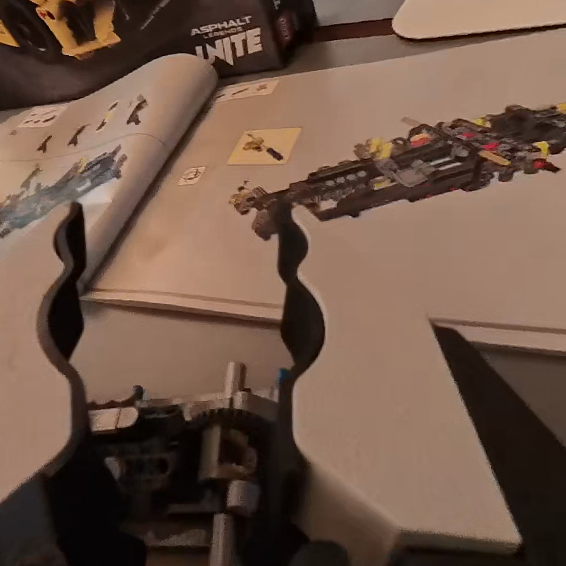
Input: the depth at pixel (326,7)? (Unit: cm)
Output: Pixel (326,7) sits about 42.2 cm away.
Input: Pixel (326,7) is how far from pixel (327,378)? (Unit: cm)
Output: I get 40.5 cm.
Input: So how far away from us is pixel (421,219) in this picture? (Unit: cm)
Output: That's 25.1 cm.
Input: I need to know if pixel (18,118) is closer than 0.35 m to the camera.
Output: No
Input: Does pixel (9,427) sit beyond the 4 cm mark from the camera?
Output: Yes
